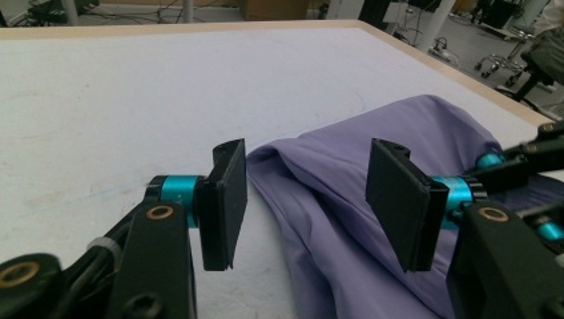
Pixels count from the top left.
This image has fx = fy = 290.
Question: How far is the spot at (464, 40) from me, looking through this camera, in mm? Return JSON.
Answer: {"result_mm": 3209}

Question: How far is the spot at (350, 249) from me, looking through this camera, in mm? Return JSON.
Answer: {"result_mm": 159}

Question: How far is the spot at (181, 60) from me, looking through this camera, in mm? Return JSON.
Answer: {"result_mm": 289}

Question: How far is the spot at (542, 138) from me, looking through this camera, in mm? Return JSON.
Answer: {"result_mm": 194}

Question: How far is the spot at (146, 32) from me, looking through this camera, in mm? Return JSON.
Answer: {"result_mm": 320}

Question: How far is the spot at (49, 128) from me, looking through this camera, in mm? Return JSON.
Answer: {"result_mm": 187}

